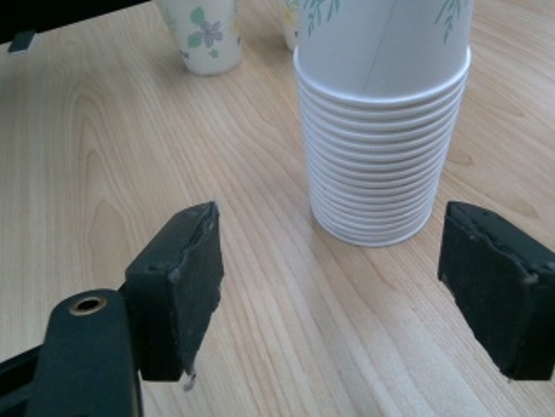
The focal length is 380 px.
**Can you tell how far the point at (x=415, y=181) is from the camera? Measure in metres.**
0.168m

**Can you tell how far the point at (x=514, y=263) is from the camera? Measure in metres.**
0.069m

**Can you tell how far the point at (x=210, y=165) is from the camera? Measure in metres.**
0.266m

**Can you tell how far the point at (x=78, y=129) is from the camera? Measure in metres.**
0.317m

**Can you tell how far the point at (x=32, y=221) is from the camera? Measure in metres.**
0.255m

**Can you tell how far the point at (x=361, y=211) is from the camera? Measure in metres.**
0.184m

